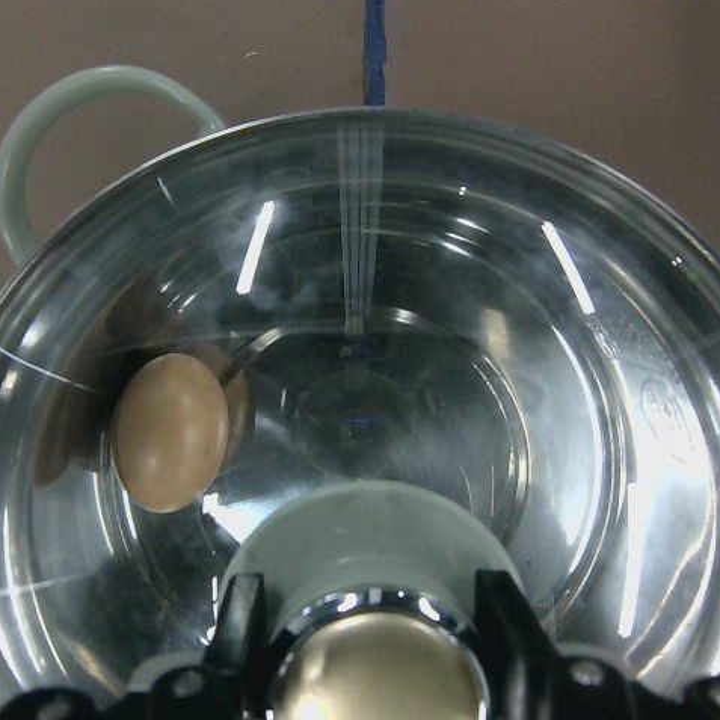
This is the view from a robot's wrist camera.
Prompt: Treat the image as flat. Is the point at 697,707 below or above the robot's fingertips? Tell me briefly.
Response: The point at 697,707 appears below the robot's fingertips in the image.

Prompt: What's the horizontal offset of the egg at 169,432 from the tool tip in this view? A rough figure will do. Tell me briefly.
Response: Something like 63 millimeters to the left.

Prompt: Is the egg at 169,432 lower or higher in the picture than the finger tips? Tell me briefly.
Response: In the picture, the egg at 169,432 appears higher than the finger tips.

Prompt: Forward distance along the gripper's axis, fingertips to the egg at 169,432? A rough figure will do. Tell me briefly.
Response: The egg at 169,432: 86 millimeters.

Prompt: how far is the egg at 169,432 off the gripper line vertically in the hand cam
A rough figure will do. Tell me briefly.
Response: 25 millimeters up.

